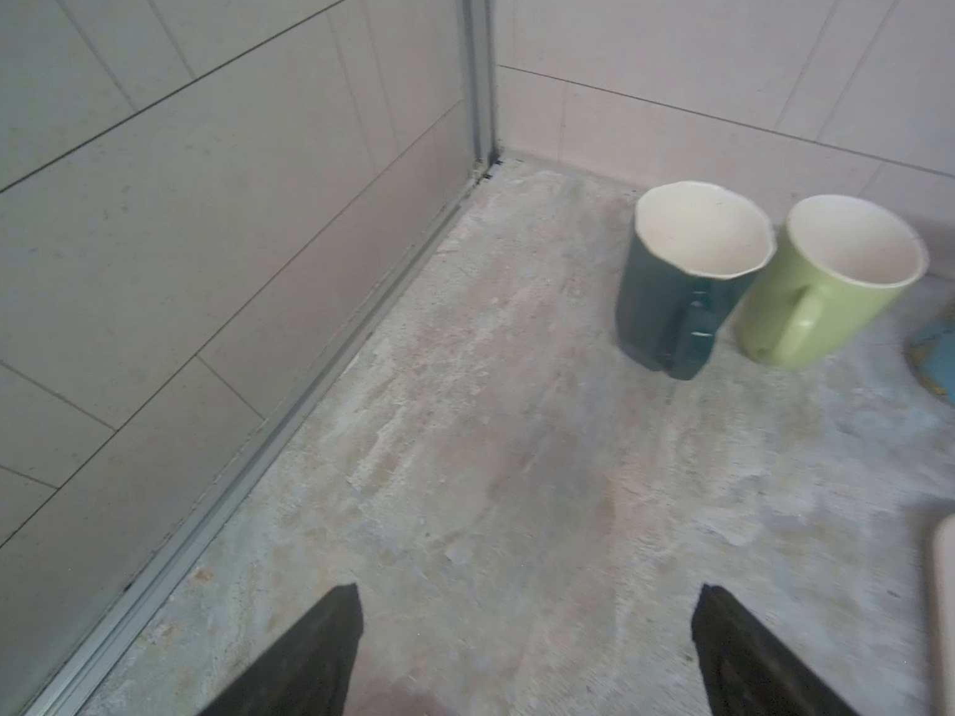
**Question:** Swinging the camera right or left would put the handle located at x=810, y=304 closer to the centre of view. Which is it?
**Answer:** right

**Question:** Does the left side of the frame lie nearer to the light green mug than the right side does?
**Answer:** no

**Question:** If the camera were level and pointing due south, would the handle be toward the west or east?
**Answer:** west

